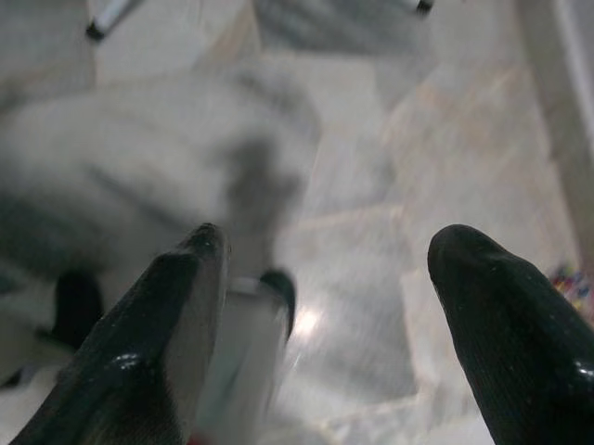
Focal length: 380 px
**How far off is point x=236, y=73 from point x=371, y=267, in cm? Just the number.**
40.2

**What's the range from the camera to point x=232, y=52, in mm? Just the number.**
652

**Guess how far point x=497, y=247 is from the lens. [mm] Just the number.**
79

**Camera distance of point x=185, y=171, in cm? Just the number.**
62.1

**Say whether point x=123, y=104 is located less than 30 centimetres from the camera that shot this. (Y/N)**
N

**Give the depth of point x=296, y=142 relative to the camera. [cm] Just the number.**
64.0

